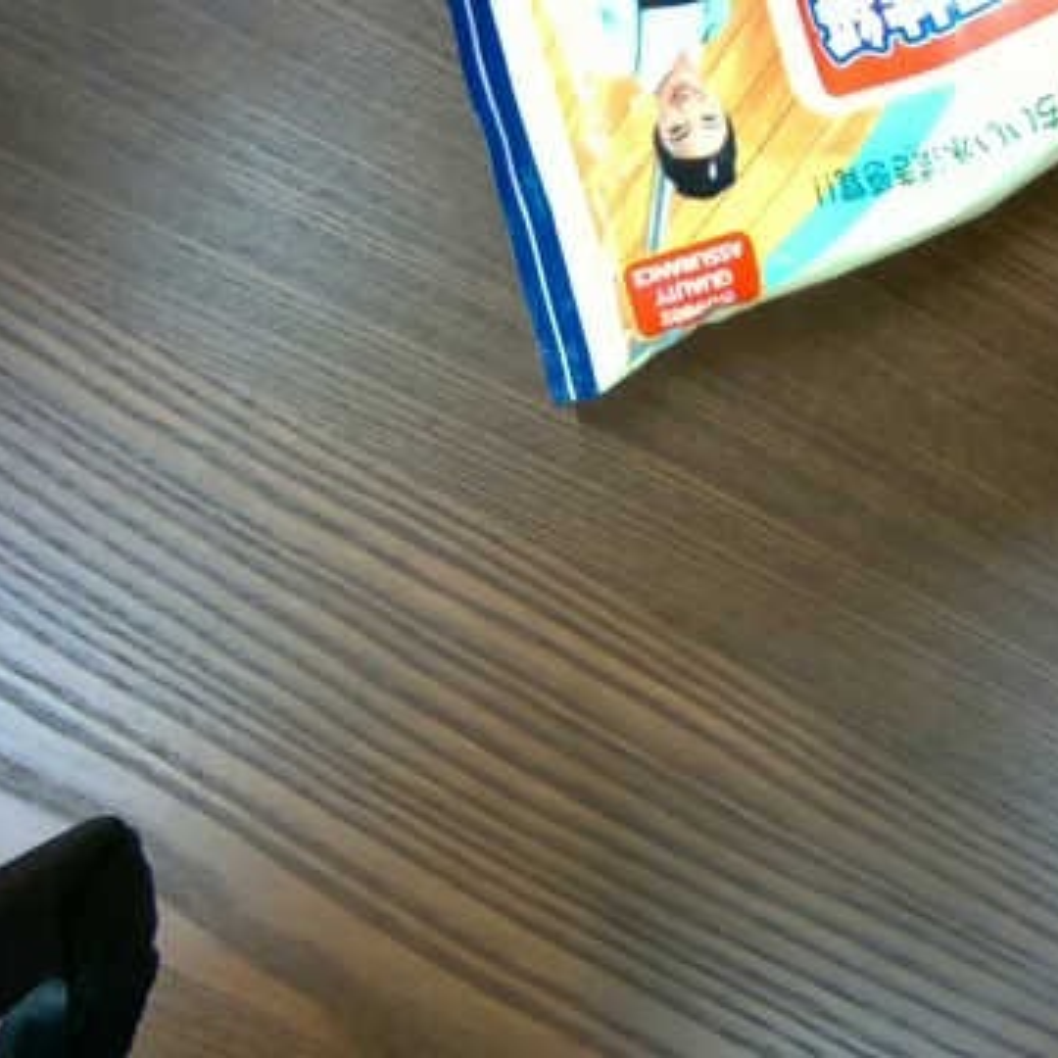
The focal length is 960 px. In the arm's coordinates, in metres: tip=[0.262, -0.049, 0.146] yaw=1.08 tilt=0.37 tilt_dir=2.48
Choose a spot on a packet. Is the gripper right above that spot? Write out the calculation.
Packet: at (739, 142)
Spot straight below the gripper: (585, 603)
Error right in the picture ≈ 0.031 m
Error up in the picture ≈ 0.106 m
Picture right, in the arm's axes = (cos(yaw), sin(yaw)) = (cos(1.08), sin(1.08)) = (0.471, 0.882)
Picture up, in the arm's axes = (-sin(yaw), cos(yaw)) = (-0.882, 0.471)
Move = error right × picture right + error up × picture up = 0.031 × (0.471, 0.882) + 0.106 × (-0.882, 0.471) = (-0.079, 0.077) m
New position = tip + move = (0.262, -0.049) + (-0.079, 0.077) = (0.183, 0.028) m
Distance to move = √((-0.079)² + 0.077²) = 0.110 m
Lined up (within 0.02 m)? 0.110 ≥ 0.02, so no
